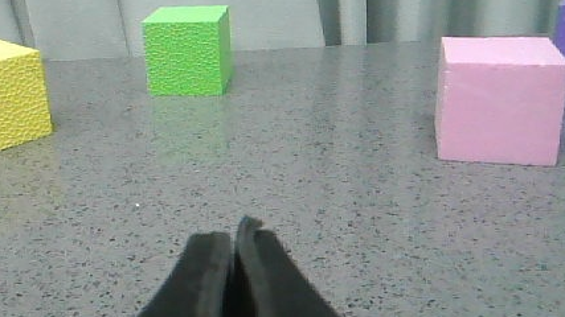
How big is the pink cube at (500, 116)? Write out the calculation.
True size ≈ 7.6 cm
Edge pixels: (498, 161), (506, 37)
Apparent size = sqrt((506 - 498)^2 + (161 - 37)^2) = 124 px
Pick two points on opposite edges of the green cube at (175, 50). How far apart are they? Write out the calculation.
True size ≈ 6.9 cm
Edge pixels: (145, 52), (230, 49)
Apparent size = sqrt((230 - 145)^2 + (52 - 49)^2) = 85 px
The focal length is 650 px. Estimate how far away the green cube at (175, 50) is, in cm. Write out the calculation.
Distance = focal length * true size / apparent size = 650 * 6.9 / 85 = 52.8 cm
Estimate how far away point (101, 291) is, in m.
0.275
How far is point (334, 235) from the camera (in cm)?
30.7
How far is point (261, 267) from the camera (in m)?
0.101
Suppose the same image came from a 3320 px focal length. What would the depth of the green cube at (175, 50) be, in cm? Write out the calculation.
Distance = focal length * true size / apparent size = 3320 * 6.9 / 85 = 269.5 cm
